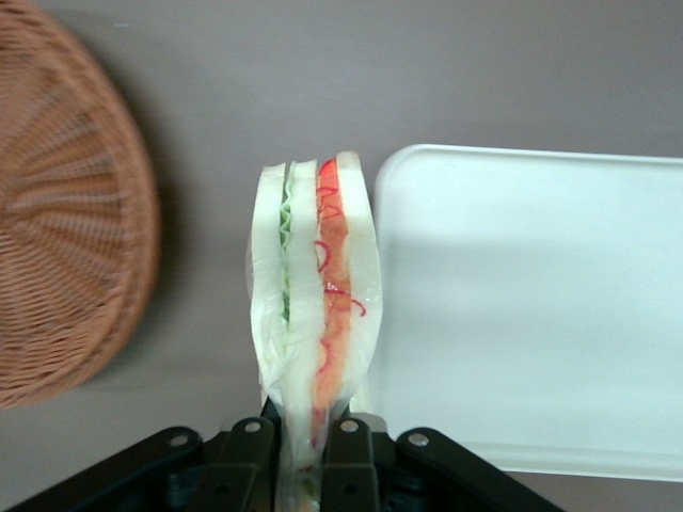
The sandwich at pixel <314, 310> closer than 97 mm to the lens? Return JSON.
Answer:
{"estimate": false}
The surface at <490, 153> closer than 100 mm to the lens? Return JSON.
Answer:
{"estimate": false}
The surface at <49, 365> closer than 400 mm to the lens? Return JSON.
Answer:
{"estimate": true}
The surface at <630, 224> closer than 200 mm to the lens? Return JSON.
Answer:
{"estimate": false}
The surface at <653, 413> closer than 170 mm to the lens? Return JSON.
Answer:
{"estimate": false}
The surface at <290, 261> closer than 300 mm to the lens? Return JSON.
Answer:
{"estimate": true}
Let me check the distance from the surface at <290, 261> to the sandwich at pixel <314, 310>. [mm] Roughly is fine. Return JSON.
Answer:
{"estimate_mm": 20}
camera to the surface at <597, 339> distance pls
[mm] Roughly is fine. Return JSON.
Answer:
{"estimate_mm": 334}
